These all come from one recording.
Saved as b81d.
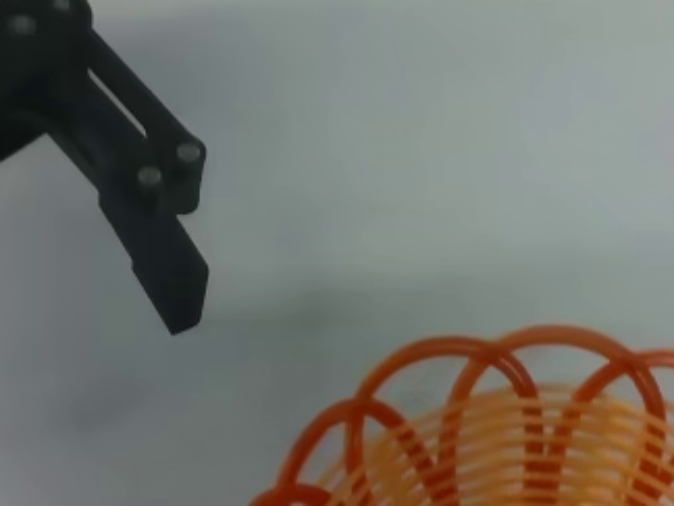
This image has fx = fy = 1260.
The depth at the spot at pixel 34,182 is 15 inches.
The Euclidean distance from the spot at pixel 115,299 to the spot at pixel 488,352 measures 5 inches.
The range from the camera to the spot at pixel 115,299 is 14 inches.
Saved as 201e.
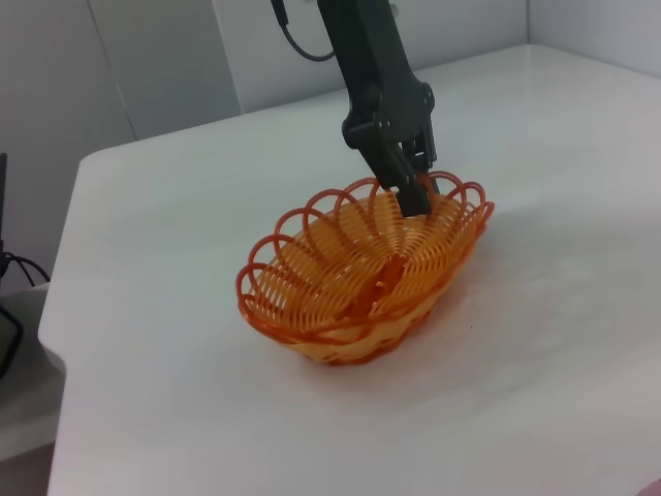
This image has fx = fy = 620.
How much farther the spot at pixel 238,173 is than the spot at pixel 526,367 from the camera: 12 inches.
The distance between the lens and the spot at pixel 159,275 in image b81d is 10 inches.
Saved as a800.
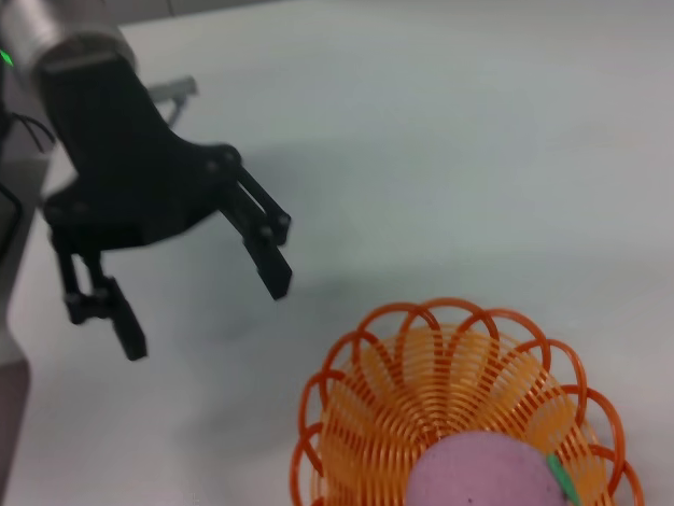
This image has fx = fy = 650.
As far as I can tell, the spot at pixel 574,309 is 14 inches from the camera.
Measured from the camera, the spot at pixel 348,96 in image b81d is 16 inches away.
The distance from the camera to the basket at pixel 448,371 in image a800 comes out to 12 inches.
